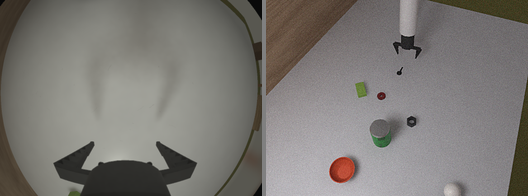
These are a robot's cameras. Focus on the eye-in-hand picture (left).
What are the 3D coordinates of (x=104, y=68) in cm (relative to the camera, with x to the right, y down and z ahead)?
(-4.1, -4.7, 14.5)

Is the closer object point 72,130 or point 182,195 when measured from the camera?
point 72,130

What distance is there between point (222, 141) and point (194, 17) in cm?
32.4

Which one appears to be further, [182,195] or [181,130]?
[182,195]

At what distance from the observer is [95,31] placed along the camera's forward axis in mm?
140

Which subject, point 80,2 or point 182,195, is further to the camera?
point 182,195

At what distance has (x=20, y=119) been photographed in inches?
5.63

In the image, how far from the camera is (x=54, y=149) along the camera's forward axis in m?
0.15

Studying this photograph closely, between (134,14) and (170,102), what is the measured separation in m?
0.17

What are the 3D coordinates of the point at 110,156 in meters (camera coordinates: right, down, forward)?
(-0.038, 0.107, 0.157)

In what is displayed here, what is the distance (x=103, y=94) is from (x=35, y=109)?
17.0 centimetres

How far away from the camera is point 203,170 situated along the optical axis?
0.566ft

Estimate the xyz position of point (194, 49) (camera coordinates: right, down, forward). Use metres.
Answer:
(0.124, -0.095, 0.148)

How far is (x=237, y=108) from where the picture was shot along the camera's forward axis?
0.16 metres

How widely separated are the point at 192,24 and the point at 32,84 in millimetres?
379

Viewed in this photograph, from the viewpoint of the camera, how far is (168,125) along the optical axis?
6.14 inches

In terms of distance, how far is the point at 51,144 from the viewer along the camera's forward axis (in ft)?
0.50

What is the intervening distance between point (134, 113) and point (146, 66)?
3.05 inches

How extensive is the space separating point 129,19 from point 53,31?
0.550 feet

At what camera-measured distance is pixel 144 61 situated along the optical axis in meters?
0.15

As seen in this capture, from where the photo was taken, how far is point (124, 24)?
0.14m
